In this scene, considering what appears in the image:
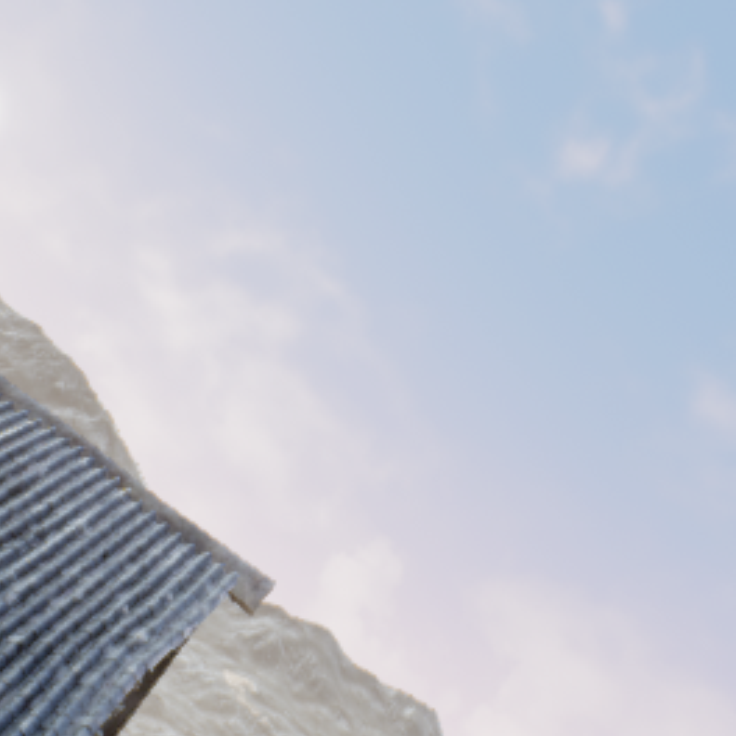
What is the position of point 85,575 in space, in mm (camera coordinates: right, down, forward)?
(-2718, 2012, 8665)

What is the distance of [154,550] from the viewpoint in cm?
955

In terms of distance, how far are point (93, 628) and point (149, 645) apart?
0.56 meters

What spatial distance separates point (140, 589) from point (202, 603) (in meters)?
0.69

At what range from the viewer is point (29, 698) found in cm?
715

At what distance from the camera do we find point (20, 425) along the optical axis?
9.97 meters

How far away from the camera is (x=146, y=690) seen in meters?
10.3

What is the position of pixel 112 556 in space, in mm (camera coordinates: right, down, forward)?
(-2578, 1920, 9115)

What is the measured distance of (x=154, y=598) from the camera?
29.2 ft

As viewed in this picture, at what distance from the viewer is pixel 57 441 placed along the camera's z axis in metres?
9.99

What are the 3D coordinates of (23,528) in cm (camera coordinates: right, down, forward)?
(-332, 156, 870)

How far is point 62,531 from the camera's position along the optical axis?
9.00 m

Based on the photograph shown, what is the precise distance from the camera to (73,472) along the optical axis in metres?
9.73

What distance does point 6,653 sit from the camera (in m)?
7.36
